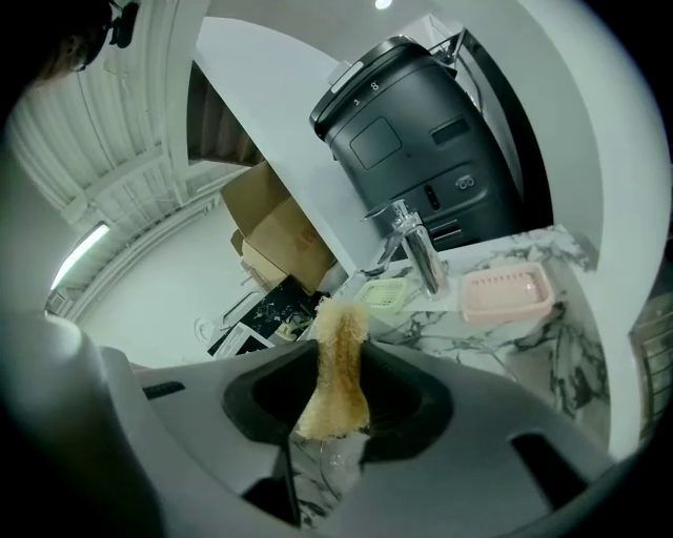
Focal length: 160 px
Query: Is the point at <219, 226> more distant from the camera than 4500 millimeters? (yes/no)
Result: no
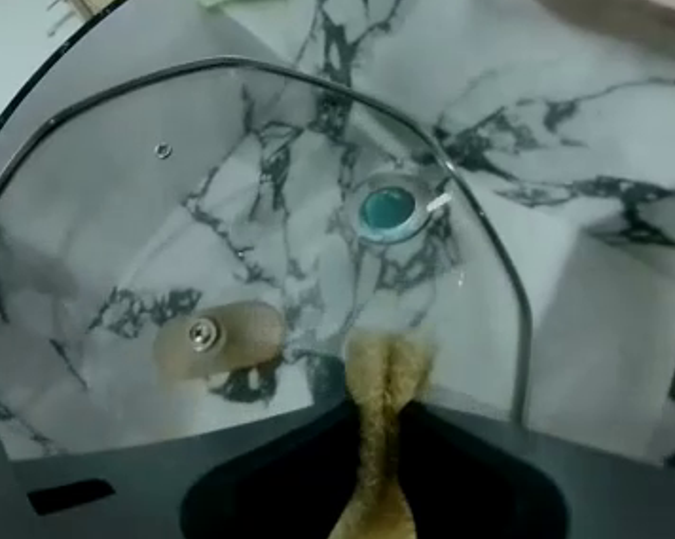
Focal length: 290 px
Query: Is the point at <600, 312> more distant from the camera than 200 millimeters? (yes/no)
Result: no
